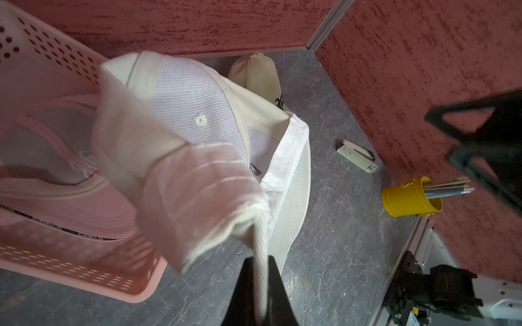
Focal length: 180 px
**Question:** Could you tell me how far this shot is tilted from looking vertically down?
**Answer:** 35 degrees

